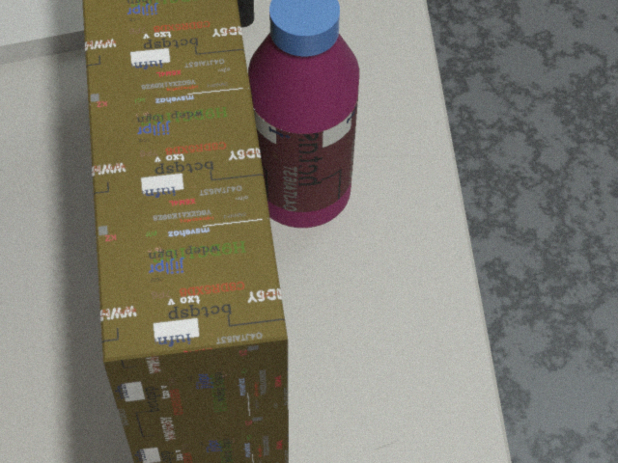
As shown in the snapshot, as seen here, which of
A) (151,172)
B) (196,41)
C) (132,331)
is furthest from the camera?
(196,41)

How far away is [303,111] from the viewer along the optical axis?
0.522 m

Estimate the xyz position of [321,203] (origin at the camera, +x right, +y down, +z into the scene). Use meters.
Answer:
(0.006, -0.014, 0.586)

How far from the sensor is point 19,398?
55.1cm

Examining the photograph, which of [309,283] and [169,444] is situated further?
[309,283]

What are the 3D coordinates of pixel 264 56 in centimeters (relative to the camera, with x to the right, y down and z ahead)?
(-2.0, -7.7, 52.1)

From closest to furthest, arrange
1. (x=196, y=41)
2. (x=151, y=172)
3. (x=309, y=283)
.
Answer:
(x=151, y=172)
(x=196, y=41)
(x=309, y=283)

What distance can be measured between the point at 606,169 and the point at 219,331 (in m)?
1.322

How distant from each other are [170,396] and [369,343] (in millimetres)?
203

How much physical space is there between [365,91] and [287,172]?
0.357 feet

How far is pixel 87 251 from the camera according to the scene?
0.593 meters

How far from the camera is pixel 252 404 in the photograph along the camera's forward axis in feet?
1.290

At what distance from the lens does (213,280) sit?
1.201ft

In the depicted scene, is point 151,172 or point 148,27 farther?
point 148,27

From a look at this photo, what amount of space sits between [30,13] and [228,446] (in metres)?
0.333

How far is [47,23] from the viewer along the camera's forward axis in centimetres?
65.4

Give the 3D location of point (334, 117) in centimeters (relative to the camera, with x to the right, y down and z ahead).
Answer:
(1.1, -5.1, 53.1)

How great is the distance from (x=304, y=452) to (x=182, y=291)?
19.6cm

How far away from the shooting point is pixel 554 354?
1.453 metres

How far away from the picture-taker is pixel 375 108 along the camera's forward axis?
25.34 inches

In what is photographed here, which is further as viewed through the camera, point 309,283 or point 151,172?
point 309,283

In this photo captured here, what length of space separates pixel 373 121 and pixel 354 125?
81 mm

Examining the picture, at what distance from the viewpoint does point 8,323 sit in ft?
1.874
